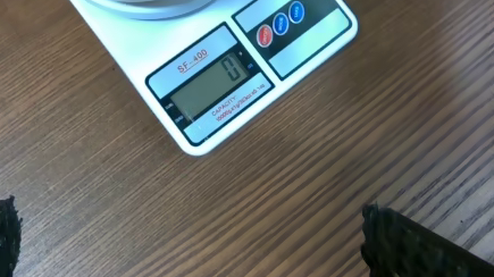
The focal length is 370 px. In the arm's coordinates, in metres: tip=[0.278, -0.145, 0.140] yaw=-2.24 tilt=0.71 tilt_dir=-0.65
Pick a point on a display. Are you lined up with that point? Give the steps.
Display: pixel (225, 74)
Going straight down, the gripper lands at: (200, 203)
Gap right in the picture ≈ 0.015 m
Gap up in the picture ≈ 0.082 m
Picture right, in the arm's axes = (cos(yaw), sin(yaw)) = (cos(-2.24), sin(-2.24)) = (-0.620, -0.784)
Picture up, in the arm's axes = (-sin(yaw), cos(yaw)) = (0.784, -0.620)
Move = gap right × picture right + gap up × picture up = 0.015 × (-0.620, -0.784) + 0.082 × (0.784, -0.620) = (0.055, -0.063) m
New position = tip + move = (0.278, -0.145) + (0.055, -0.063) = (0.333, -0.208) m
Length of the move = √(0.055² + (-0.063)²) = 0.084 m
Lined up (within 0.02 m)? 0.084 ≥ 0.02, so no
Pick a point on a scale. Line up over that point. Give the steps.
Scale: pixel (215, 47)
Going straight down, the gripper lands at: (200, 203)
Gap right in the picture ≈ 0.008 m
Gap up in the picture ≈ 0.101 m
Picture right, in the arm's axes = (cos(yaw), sin(yaw)) = (cos(-2.24), sin(-2.24)) = (-0.620, -0.784)
Picture up, in the arm's axes = (-sin(yaw), cos(yaw)) = (0.784, -0.620)
Move = gap right × picture right + gap up × picture up = 0.008 × (-0.620, -0.784) + 0.101 × (0.784, -0.620) = (0.074, -0.069) m
New position = tip + move = (0.278, -0.145) + (0.074, -0.069) = (0.352, -0.214) m
Length of the move = √(0.074² + (-0.069)²) = 0.101 m
Lined up before moving (within 0.02 m)? 0.101 ≥ 0.02, so no
